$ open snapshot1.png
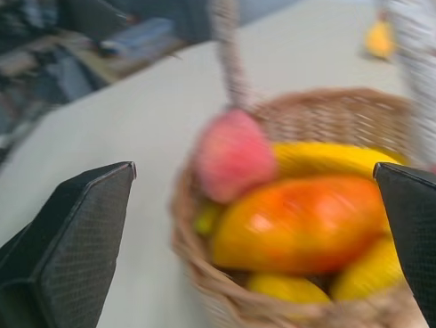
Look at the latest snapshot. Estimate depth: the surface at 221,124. 23.5 cm
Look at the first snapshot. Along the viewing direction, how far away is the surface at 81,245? 6.9 cm
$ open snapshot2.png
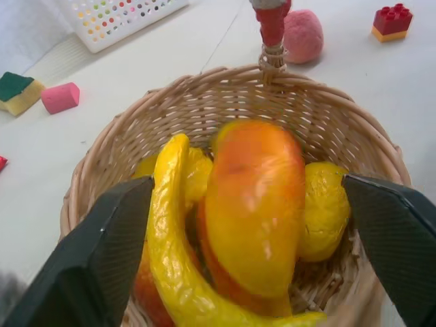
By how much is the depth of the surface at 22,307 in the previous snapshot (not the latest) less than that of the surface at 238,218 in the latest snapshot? 7.9 cm
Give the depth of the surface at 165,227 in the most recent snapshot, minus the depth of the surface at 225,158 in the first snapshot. -6.5 cm
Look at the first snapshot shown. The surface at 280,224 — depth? 19.8 cm
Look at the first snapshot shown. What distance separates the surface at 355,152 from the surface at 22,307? 20.6 cm
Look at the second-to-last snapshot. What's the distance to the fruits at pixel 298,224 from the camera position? 19.5 cm
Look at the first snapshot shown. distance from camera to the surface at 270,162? 23.1 cm
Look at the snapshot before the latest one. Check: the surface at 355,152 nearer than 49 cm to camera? Yes
